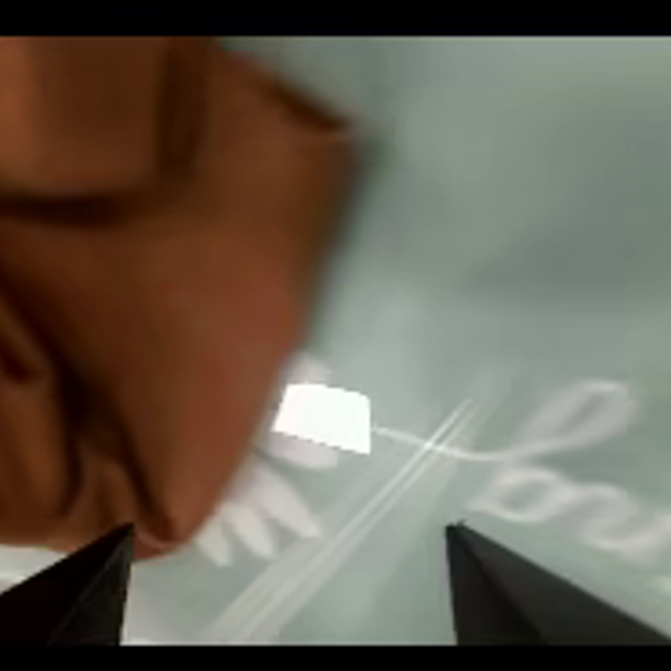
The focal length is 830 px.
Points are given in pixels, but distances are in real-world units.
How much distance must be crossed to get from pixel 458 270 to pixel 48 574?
98 mm

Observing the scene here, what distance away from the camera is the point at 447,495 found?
190mm

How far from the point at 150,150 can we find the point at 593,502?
12.1 cm

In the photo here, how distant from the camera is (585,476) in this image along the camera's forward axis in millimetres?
168

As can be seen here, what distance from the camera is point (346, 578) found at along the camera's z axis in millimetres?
224

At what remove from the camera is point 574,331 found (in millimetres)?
155

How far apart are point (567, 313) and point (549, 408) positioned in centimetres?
2.1

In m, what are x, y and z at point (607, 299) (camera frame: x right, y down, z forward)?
(0.047, -0.006, 0.148)

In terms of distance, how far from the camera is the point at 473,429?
6.98 inches

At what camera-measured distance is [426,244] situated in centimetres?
16.3

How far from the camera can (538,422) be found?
168 mm

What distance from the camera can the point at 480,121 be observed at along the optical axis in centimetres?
14.7

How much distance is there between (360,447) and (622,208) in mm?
84

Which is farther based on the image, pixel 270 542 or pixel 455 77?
pixel 270 542

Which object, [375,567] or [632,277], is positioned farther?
[375,567]

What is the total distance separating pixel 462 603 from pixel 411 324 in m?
0.06

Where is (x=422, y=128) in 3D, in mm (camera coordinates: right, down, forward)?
(15, -37, 153)

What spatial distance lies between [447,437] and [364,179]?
0.06 metres

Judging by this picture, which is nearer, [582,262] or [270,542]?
[582,262]

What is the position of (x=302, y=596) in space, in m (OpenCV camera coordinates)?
(-0.009, 0.076, 0.238)

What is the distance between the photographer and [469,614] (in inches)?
7.00
